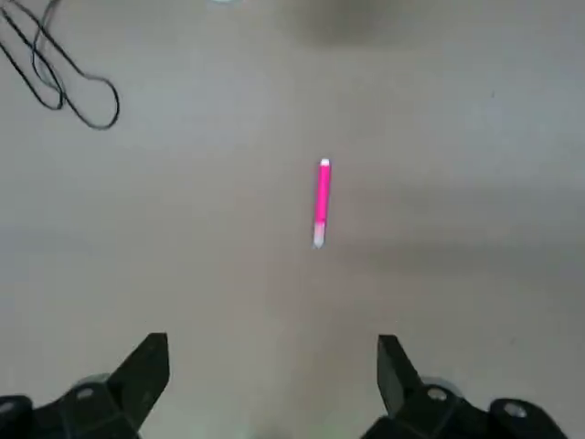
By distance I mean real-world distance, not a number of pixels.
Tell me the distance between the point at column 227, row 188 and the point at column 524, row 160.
approximately 45.8 cm

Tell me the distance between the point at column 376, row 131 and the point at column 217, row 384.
approximately 51.6 cm

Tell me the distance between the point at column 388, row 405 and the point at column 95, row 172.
approximately 58.9 cm

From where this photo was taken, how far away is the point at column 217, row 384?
approximately 64.0 cm

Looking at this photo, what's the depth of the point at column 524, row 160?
approximately 53.3 cm

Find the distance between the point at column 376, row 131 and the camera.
approximately 53.4 cm

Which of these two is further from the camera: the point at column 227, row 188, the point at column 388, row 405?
the point at column 227, row 188

